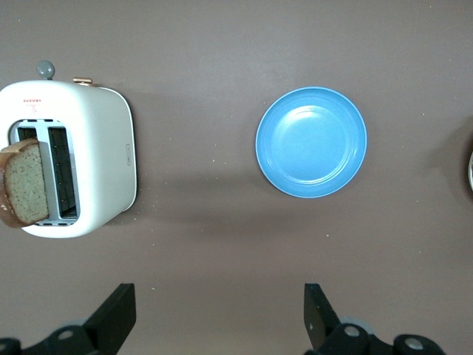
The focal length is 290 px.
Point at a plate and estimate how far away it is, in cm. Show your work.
Pixel: (311, 134)
Edges: (311, 86), (311, 197)
Apparent size = 197 − 86 = 111 px
Actual size ≈ 20.0 cm
Depth = focal length × actual size / apparent size = 290 × 20.0 / 111 = 52.3 cm
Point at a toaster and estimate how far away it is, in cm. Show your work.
Pixel: (79, 120)
Edges: (62, 82), (73, 236)
Apparent size = √((73 − 62)² + (236 − 82)²) = 154 px
Actual size ≈ 21.4 cm
Depth = focal length × actual size / apparent size = 290 × 21.4 / 154 = 40.3 cm
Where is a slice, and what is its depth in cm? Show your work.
Pixel: (24, 203)
Edges: (15, 144), (25, 226)
Apparent size = √((25 − 15)² + (226 − 144)²) = 83 px
Actual size ≈ 10.5 cm
Depth = focal length × actual size / apparent size = 290 × 10.5 / 83 = 36.7 cm
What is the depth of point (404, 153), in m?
0.537
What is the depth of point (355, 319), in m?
0.610
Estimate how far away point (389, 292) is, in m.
0.597
